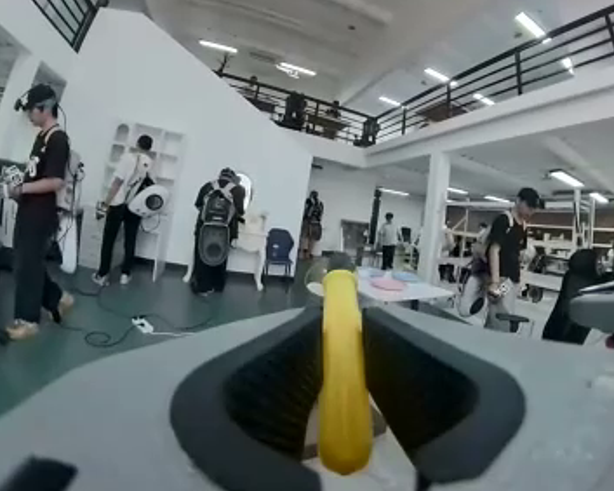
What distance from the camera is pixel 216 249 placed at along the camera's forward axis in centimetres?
293.1

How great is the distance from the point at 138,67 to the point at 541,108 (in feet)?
17.327

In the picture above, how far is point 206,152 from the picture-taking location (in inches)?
137.15

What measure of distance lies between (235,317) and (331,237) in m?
4.968

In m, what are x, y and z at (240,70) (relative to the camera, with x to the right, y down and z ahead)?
(-2.398, -5.701, 7.431)

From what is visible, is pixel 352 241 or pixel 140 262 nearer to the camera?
pixel 140 262

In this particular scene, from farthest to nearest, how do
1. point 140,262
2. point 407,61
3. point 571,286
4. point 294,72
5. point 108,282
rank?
point 294,72, point 407,61, point 140,262, point 108,282, point 571,286

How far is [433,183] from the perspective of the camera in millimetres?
3767

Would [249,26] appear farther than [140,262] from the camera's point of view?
Yes

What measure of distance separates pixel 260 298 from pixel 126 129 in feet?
9.547

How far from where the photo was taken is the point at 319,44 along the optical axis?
20.563 ft

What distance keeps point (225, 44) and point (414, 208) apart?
8.083 m

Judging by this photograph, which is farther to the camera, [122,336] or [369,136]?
[369,136]

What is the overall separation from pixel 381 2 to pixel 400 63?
1663 mm

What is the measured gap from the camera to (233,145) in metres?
3.592

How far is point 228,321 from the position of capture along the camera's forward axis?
2.609 m

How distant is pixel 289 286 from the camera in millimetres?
4040

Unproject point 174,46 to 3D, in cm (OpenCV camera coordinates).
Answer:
(-206.7, -277.1, 296.1)

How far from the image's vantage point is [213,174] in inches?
141.27

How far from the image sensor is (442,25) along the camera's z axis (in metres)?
3.522

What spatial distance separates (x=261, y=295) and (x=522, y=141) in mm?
3893

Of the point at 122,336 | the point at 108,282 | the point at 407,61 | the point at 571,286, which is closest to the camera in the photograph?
the point at 571,286

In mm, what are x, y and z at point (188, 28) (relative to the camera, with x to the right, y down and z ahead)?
(-3894, -6292, 5970)
